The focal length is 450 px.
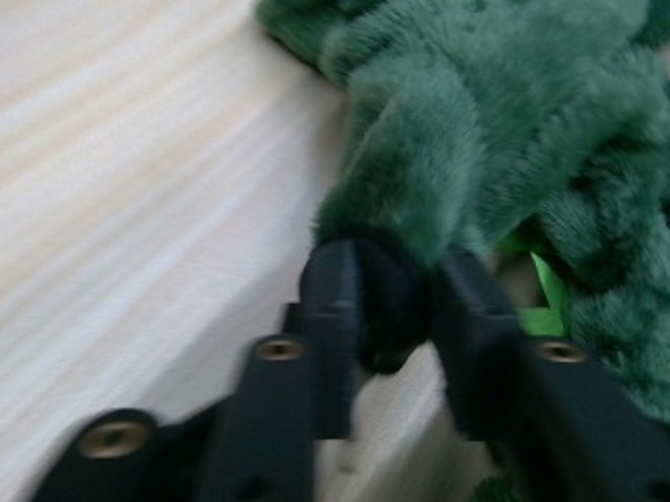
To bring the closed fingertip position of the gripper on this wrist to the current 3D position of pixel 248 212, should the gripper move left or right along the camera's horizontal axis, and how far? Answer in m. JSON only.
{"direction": "left", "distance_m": 0.041}

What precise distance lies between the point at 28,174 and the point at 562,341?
147mm

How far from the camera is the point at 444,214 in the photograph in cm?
9.5

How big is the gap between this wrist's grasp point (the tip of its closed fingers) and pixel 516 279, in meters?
0.04

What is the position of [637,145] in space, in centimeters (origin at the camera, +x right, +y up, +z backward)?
(7.1, 2.5, -10.3)

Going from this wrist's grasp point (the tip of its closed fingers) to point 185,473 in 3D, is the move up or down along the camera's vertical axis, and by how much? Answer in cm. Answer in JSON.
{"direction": "down", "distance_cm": 2.4}

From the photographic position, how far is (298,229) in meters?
0.14

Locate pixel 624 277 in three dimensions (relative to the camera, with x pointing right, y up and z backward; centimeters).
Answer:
(6.5, -0.6, -9.9)

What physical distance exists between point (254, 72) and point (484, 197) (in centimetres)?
10.2

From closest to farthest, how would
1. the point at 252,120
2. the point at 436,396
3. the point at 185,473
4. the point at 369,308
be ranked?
the point at 185,473 < the point at 369,308 < the point at 436,396 < the point at 252,120

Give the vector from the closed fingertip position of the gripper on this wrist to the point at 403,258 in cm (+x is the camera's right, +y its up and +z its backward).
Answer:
(0.0, 0.5, 1.8)

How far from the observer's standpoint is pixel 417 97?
0.10 meters

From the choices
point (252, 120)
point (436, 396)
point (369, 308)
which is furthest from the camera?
point (252, 120)

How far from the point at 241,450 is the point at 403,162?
0.07m

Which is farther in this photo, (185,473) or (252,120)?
(252,120)

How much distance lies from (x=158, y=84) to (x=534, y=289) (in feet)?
0.45

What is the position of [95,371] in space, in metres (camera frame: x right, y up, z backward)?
(-0.060, -0.030, -0.115)

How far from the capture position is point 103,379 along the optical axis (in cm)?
11.4

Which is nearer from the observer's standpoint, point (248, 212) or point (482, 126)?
point (482, 126)

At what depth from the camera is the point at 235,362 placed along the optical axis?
121 mm

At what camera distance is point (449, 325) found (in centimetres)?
8.4

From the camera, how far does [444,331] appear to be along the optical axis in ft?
0.28

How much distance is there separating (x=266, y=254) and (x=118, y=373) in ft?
0.16

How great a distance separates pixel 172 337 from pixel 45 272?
0.129 feet

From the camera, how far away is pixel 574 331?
10.2 cm

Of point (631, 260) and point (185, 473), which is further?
point (631, 260)

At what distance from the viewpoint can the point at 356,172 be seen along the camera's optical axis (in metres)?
0.10
